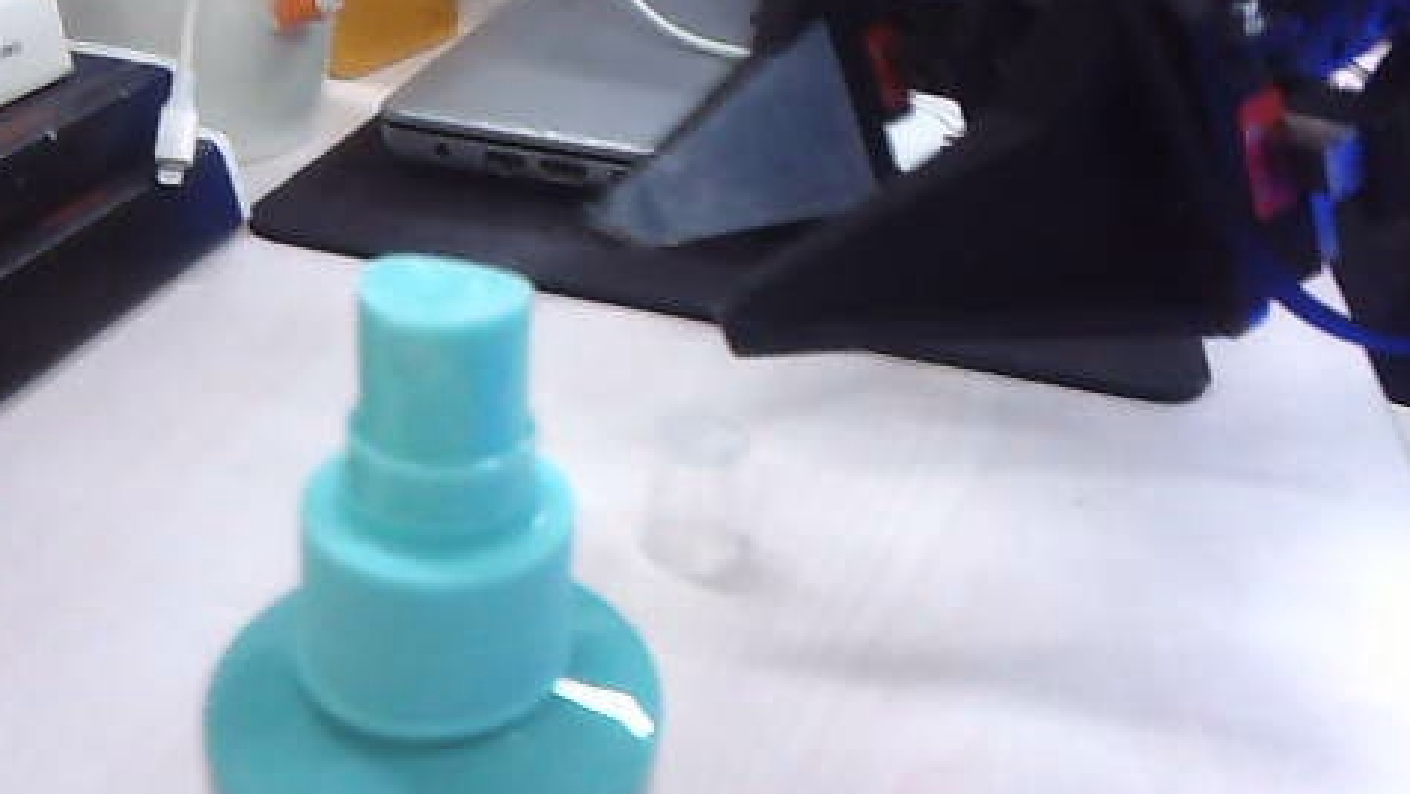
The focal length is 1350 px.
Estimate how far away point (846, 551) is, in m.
0.275
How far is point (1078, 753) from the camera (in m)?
0.231
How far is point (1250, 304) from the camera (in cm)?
22.3
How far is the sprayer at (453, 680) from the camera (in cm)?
13.9
